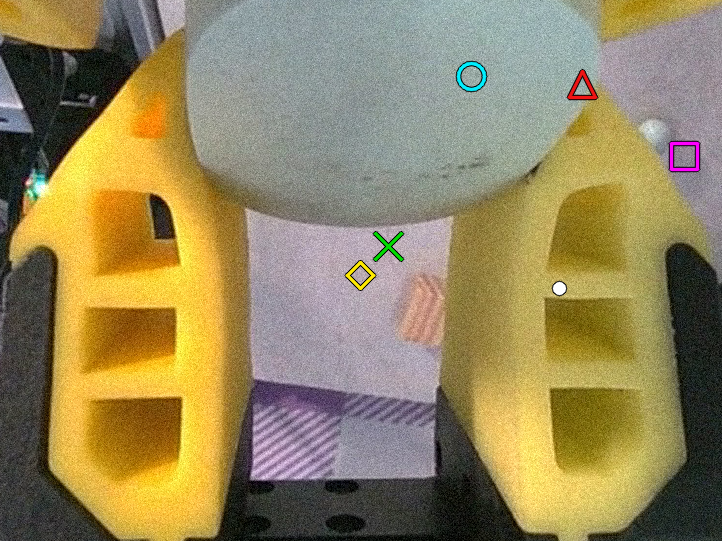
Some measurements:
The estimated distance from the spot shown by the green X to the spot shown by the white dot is 38.8 centimetres.
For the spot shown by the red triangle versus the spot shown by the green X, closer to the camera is the spot shown by the red triangle.
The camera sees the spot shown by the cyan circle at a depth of 7.1 centimetres.
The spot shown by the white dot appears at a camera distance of 9.1 centimetres.
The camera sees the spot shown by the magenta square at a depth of 38.7 centimetres.
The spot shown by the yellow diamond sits 50.8 centimetres from the camera.
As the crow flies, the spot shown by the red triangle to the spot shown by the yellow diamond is 43.5 centimetres.
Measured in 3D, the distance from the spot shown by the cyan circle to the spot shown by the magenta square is 35.1 centimetres.
